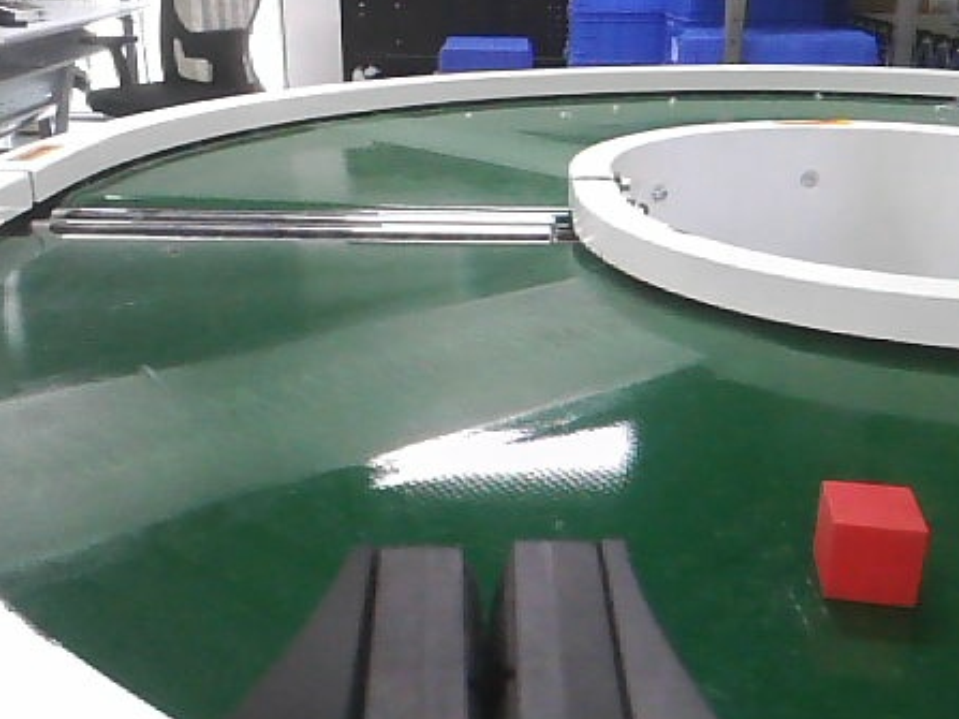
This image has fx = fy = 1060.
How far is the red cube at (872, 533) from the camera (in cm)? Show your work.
True size ~ 4.9 cm
Edges: (866, 605), (878, 483)
Apparent size = sqrt((878 - 866)**2 + (605 - 483)**2) = 123 px
Distance from the camera = focal length * true size / apparent size = 1060 * 4.9 / 123 = 42.2 cm
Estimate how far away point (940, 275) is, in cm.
117.7
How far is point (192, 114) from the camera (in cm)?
126.7
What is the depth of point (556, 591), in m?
0.104
